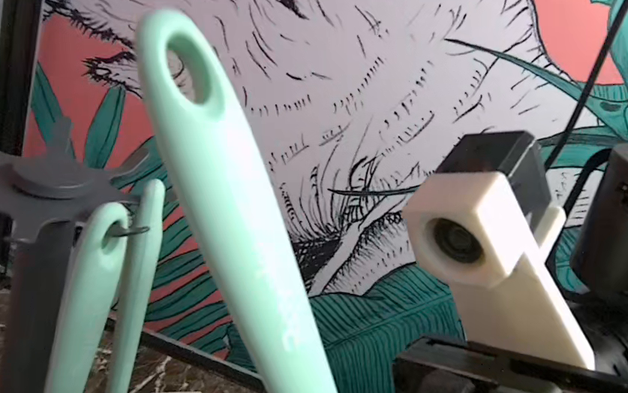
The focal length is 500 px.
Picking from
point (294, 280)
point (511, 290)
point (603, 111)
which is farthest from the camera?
point (603, 111)

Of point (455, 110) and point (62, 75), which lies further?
point (62, 75)

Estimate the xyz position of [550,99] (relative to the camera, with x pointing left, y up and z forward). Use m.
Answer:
(-0.294, 0.113, 0.591)

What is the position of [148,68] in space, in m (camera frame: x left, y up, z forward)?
(0.032, 0.024, 0.105)

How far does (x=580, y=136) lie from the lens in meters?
0.597

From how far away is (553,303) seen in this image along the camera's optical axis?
0.165m

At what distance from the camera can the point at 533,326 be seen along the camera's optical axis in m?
0.176

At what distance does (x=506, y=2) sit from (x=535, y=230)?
487 mm

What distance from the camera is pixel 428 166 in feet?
2.144

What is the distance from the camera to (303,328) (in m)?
0.121

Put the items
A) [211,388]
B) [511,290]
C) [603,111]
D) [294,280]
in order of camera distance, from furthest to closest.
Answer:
[211,388] → [603,111] → [511,290] → [294,280]

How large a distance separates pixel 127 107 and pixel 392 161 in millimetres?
368

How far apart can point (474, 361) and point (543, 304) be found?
0.131 ft

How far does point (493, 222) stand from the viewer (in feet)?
0.487

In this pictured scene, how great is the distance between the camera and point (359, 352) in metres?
0.760

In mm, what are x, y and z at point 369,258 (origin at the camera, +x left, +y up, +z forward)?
(-82, -81, 713)

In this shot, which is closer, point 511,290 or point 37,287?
point 511,290

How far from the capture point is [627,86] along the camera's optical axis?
0.567 metres

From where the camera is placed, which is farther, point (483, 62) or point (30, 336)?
point (483, 62)

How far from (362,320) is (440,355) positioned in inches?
21.79

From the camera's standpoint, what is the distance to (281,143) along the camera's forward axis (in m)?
0.695

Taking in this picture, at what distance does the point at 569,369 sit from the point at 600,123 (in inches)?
20.26

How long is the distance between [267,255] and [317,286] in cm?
63.7
